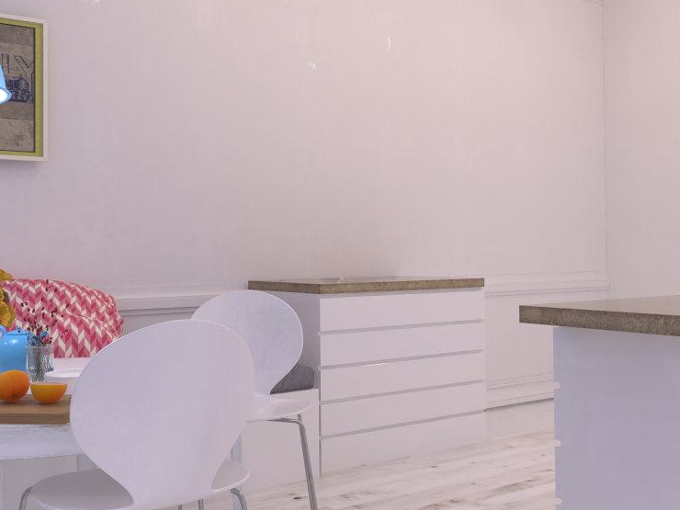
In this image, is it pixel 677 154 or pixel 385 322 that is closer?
pixel 385 322

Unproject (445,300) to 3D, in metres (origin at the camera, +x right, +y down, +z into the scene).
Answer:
(0.53, 0.23, 4.10)

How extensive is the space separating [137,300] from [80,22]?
132 centimetres

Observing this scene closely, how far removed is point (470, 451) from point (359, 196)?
5.03ft

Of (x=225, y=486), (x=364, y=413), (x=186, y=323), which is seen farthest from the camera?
(x=364, y=413)

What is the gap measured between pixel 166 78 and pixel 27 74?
0.69 meters

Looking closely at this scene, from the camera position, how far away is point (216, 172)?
13.5ft

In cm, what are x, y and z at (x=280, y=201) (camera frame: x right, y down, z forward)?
(-32, -29, 435)

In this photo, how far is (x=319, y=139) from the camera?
4496 millimetres

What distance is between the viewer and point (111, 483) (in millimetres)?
1969

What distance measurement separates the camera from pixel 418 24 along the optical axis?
492 centimetres

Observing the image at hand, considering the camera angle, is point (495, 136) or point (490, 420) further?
point (495, 136)

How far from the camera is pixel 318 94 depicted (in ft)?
14.7

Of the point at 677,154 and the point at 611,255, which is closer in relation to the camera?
the point at 677,154

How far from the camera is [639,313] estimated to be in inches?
73.0

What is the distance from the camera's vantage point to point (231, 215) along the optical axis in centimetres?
418

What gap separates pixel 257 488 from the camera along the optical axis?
3.41 metres

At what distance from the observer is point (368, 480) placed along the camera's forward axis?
3.55 metres

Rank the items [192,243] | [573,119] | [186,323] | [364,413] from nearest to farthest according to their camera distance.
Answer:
1. [186,323]
2. [364,413]
3. [192,243]
4. [573,119]

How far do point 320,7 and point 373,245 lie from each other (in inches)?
54.1

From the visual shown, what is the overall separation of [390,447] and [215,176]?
159 cm

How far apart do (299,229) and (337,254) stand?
0.29 meters

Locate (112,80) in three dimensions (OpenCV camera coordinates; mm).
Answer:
(-1074, -824, 3810)
